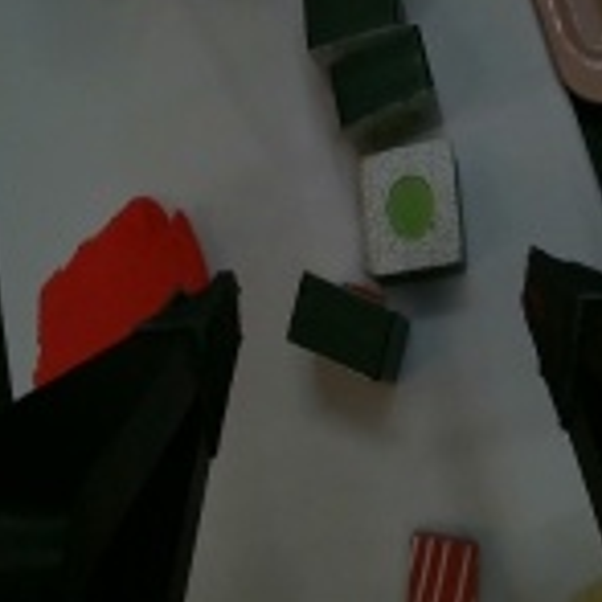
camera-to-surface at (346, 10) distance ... 24cm
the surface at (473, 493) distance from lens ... 25cm
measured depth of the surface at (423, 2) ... 27cm
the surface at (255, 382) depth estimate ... 28cm
